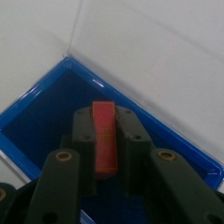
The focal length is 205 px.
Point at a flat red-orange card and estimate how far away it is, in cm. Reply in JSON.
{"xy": [103, 138], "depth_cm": 9.4}
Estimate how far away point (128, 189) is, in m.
0.078
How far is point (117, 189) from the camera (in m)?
0.120
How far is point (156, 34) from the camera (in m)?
0.191
